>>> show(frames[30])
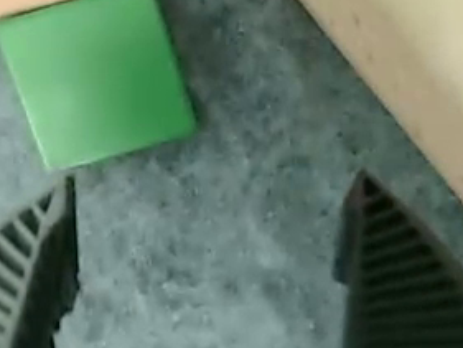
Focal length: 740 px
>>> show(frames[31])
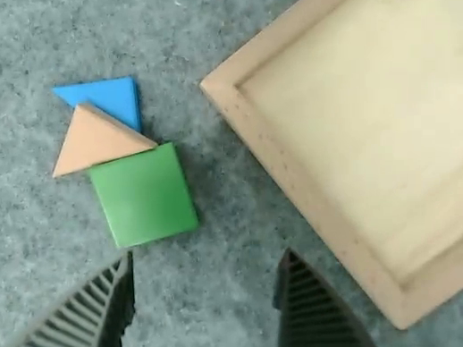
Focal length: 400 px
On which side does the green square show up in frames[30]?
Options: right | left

left

